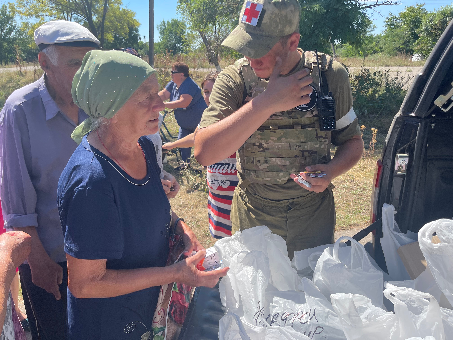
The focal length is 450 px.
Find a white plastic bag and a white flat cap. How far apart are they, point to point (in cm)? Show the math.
White plastic bag: at (261, 245), depth ≈ 157.8 cm
White flat cap: at (64, 35), depth ≈ 174.5 cm
Offset across the image ≈ 109.2 cm
Depth offset = 174.5 − 157.8 = 16.7 cm
Distance = √(offset across the image² + depth offset²) = √(109.2² + 16.7²) = 110.5 cm
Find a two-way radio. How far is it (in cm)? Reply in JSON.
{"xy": [325, 105], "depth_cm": 160.0}
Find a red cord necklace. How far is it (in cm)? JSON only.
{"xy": [113, 157], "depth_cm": 139.5}
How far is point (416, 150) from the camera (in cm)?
175.0
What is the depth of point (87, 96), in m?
1.348
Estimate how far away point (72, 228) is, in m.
1.263
